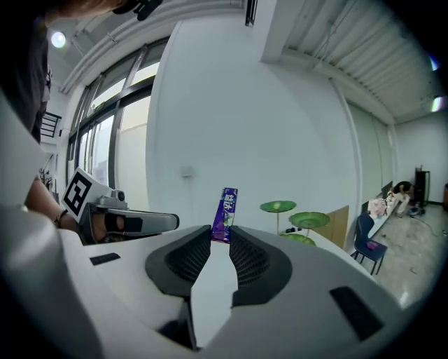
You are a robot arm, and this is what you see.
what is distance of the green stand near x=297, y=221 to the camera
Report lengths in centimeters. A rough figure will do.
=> Close to 44 cm.
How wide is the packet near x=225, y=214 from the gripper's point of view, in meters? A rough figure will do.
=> 0.02 m
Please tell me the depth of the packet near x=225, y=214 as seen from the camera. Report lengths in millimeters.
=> It's 120 mm away.
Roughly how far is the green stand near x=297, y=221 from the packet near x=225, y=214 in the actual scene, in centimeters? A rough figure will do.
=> Around 53 cm.
